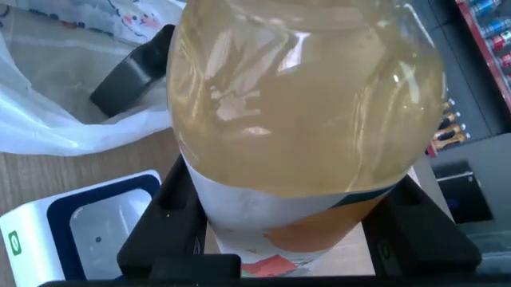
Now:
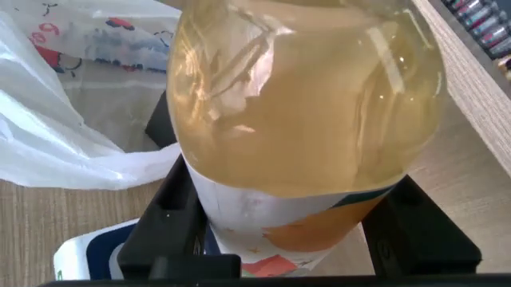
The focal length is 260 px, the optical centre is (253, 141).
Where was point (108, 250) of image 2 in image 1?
[68, 213]
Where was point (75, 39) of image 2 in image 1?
out of view
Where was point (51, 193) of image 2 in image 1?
out of view
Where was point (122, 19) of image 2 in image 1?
out of view
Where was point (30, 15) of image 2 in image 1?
out of view
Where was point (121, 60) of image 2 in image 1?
[60, 15]
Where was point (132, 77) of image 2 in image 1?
[72, 36]
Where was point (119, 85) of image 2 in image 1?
[58, 44]
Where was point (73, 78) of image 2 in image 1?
[1, 28]
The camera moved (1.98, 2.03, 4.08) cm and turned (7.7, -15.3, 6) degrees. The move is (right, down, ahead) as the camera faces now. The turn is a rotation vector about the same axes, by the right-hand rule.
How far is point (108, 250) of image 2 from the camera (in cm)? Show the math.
In image 1: (68, 213)
Lens distortion: small
Without the rotation = (68, 213) rotated by (-7.7, 15.3, -6) degrees = (161, 254)
Shift in x = 161 − 108 = 53 px
Pixels from centre = 161 − 253 = -92 px
Depth = (focal length × move right − pixels from centre × move ahead) ÷ shift = (260 × 1.98 − (-92) × 4.08) ÷ 53 = (514.8 − (-375.36)) ÷ 53 = 890.16 ÷ 53 = 16.8 cm
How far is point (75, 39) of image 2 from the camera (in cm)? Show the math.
In image 1: out of view, so can't triangulate
Estimated depth ≈ 29.1 cm
